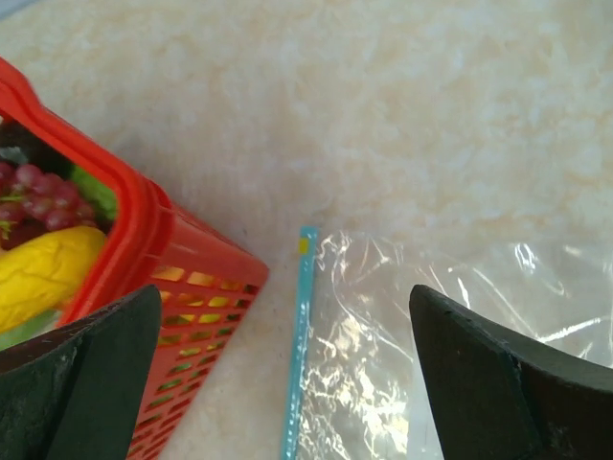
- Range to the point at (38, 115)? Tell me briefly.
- I'd estimate 18.2 centimeters.
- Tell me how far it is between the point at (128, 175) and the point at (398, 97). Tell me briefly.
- Somewhere around 29.5 centimeters.
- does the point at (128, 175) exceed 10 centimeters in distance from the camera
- Yes
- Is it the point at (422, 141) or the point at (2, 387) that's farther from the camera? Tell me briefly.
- The point at (422, 141) is further.
